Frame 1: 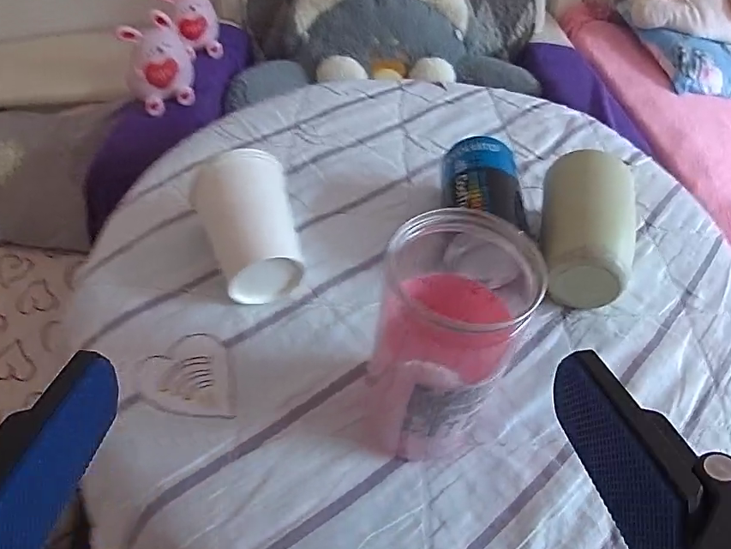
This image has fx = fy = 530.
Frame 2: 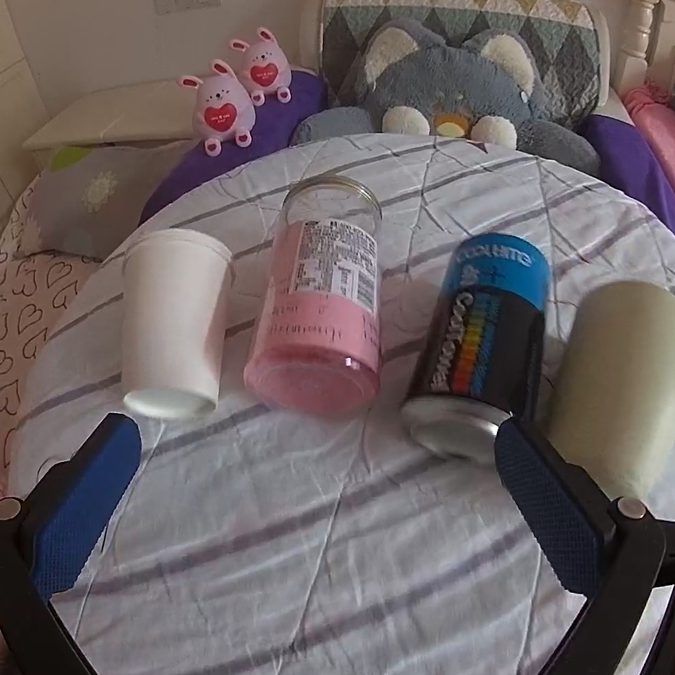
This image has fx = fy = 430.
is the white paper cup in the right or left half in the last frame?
left
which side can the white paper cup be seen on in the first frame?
left
